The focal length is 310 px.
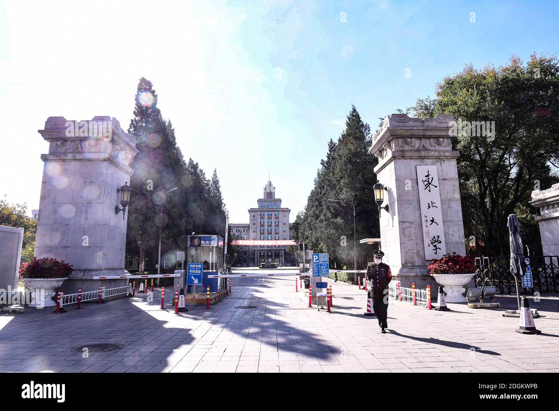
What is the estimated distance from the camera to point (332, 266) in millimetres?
44812

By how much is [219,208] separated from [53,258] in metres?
33.4

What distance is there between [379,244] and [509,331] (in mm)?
14211

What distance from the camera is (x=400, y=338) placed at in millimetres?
7234

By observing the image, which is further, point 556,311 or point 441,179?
point 441,179

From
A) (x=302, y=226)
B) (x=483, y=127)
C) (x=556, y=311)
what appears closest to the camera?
(x=556, y=311)

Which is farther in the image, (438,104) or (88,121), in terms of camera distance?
(438,104)

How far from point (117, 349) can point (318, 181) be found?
1641 inches

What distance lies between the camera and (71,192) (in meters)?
15.0

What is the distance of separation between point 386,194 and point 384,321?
996cm

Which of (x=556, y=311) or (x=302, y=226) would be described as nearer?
(x=556, y=311)

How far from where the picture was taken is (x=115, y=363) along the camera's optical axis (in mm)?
5406

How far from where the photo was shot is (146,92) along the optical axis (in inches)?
1367

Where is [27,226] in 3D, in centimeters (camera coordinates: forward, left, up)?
(4138, 3405, -282)

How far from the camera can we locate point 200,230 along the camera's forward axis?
3444 centimetres

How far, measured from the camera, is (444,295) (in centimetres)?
1144

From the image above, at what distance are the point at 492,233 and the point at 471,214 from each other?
5.17m

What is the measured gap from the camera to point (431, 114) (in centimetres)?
2469

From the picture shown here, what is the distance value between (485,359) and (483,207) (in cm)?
2409

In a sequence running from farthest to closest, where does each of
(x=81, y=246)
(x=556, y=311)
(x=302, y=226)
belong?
(x=302, y=226) → (x=81, y=246) → (x=556, y=311)

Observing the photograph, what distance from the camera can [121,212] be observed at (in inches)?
659

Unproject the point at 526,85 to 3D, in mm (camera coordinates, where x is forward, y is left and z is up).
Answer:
(20609, -16645, 8084)

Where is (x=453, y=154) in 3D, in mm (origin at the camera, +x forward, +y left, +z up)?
(15688, -8905, 2631)
